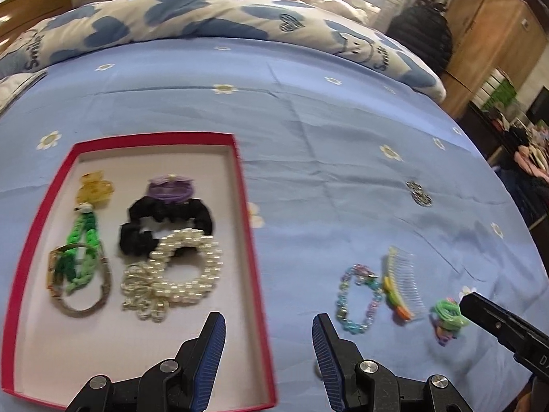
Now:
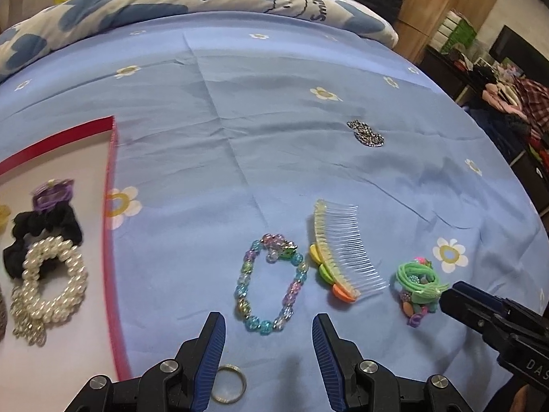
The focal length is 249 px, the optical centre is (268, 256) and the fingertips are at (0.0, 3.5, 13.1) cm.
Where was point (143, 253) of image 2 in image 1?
[267, 260]
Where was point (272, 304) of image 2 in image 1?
[359, 314]
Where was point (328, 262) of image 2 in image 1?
[395, 290]
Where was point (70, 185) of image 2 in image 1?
[191, 184]
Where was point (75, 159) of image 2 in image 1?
[188, 160]
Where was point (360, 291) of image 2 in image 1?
[411, 314]
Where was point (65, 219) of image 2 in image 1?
[200, 215]
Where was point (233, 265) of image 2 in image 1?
[335, 282]
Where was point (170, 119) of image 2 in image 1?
[275, 150]
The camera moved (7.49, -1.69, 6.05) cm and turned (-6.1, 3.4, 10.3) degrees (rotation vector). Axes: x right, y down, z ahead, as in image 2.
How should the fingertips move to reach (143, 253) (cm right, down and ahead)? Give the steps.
Match in image 1: (267, 260)
Lens distortion: too large to triangulate
Estimated depth ~ 16.4 cm
Right of the camera ~ -9.0 cm
Down from the camera ~ -0.2 cm
Offset = (right, down, depth) - fingertips = (-9.0, -0.2, 16.4) - (0.0, 3.5, 13.1) = (-9.0, -3.7, 3.3) cm
Between the fingers? no
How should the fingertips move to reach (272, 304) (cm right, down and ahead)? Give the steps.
Match in image 1: (359, 314)
Lens distortion: too large to triangulate
Estimated depth ~ 16.5 cm
Right of the camera = (x - centre x) * depth / focal length = (272 - 268) * 16.5 / 249 = 0.3 cm
Down from the camera = (y - centre y) * depth / focal length = (304 - 256) * 16.5 / 249 = 3.2 cm
Offset = (right, down, depth) - fingertips = (0.3, 3.2, 16.5) - (0.0, 3.5, 13.1) = (0.3, -0.3, 3.4) cm
Between the fingers? no
